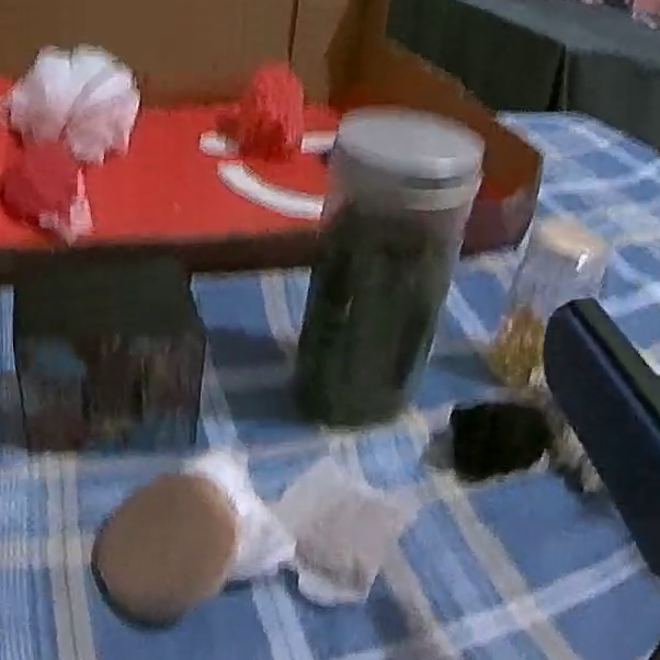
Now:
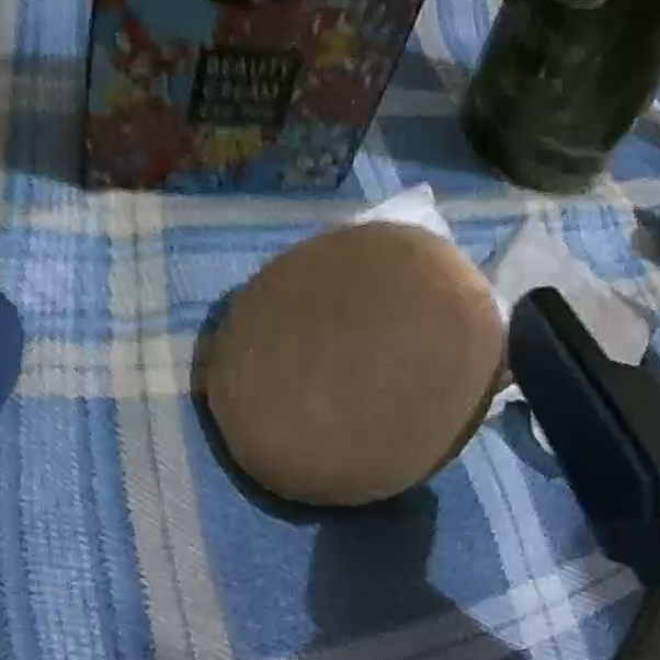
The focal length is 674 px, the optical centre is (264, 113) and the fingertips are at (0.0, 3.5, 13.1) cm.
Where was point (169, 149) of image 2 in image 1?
[77, 431]
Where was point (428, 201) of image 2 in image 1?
[229, 455]
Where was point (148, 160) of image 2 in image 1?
[65, 437]
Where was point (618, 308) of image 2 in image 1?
[376, 512]
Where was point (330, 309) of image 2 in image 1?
[153, 523]
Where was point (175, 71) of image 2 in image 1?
[69, 394]
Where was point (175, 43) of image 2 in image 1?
[65, 379]
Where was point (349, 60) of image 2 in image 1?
[170, 379]
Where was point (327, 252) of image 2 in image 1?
[155, 492]
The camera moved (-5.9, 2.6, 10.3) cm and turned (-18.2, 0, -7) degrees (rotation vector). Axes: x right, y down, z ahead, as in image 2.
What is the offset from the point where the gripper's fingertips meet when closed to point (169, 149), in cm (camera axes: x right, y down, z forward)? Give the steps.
Same point in image 1: (77, 431)
Lens distortion: too large to triangulate
Estimated depth ≈ 15.1 cm
Right of the camera = (x − centre x) × depth / focal length = (169 − 264) × 15.1 / 674 = -2.1 cm
Down from the camera = (y − centre y) × depth / focal length = (149 − 113) × 15.1 / 674 = 0.8 cm
From the fingertips = (right, down, depth) − fingertips = (-2.1, 0.8, 15.1) − (0.0, 3.5, 13.1) = (-2.1, -2.7, 2.0) cm
Between the fingers? no
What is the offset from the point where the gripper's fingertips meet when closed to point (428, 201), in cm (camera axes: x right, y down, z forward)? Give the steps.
Same point in image 1: (229, 455)
Lens distortion: noticeable, but triangulation still works here
Without the rotation = (229, 455) rotated by (18.2, 0, 7) degrees = (207, 211)
Disparity in x = 207 − 428 = -221 px
Pixels from centre = 207 − 264 = -57 px
Depth = (focal length × move right − pixels from centre × move ahead) / disparity = (674 × (-5.9) − (-57) × 10.3) / (-221) = (-3976.6 − (-587.1)) / (-221) = -3389.5 / (-221) = 15.3 cm
Right of the camera = (x − centre x) × depth / focal length = (428 − 264) × 15.3 / 674 = 3.7 cm
Down from the camera = (y − centre y) × depth / focal length = (201 − 113) × 15.3 / 674 = 2.0 cm
From the fingertips = (right, down, depth) − fingertips = (3.7, 2.0, 15.3) − (0.0, 3.5, 13.1) = (3.7, -1.5, 2.2) cm
Between the fingers? no
